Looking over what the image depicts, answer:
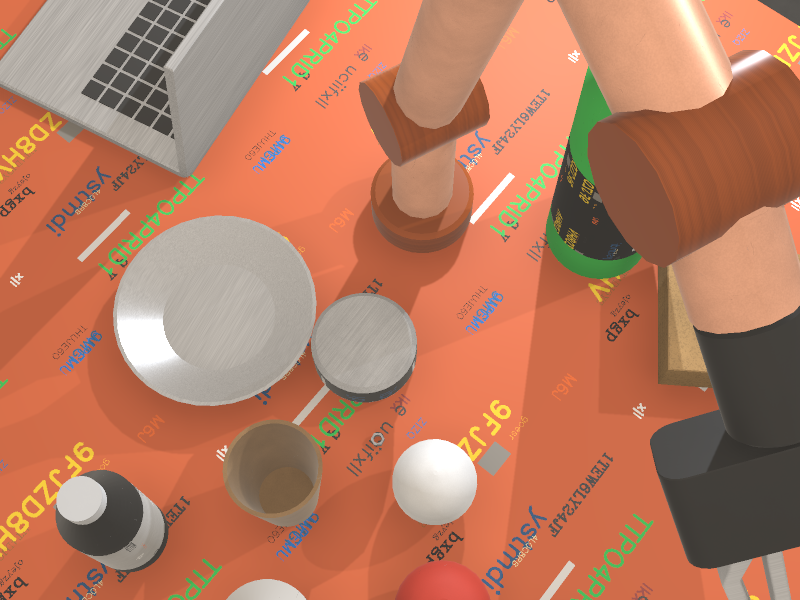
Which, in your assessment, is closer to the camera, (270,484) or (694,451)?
(694,451)

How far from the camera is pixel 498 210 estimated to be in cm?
96.9

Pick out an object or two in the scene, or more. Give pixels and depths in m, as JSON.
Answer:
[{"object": "bottle", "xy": [111, 521], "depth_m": 0.756}, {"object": "can", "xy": [364, 347], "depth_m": 0.888}]

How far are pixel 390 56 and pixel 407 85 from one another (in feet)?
1.025

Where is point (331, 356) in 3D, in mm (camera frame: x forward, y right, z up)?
(886, -54, -45)

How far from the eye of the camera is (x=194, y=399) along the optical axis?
88.6 centimetres

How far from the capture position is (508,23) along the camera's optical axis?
23.96 inches

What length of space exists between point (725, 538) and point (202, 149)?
61.2 cm

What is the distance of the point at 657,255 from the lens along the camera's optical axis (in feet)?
1.521

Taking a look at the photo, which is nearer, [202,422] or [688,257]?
[688,257]

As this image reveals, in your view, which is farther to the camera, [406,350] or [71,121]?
[71,121]

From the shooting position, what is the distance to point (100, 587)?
85.8cm

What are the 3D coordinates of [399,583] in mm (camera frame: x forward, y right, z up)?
(857, 0, -218)

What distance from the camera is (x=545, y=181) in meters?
0.979

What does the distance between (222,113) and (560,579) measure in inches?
18.95

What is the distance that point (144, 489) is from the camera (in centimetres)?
88.5

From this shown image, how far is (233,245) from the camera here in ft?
3.105

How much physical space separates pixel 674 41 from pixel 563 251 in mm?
499
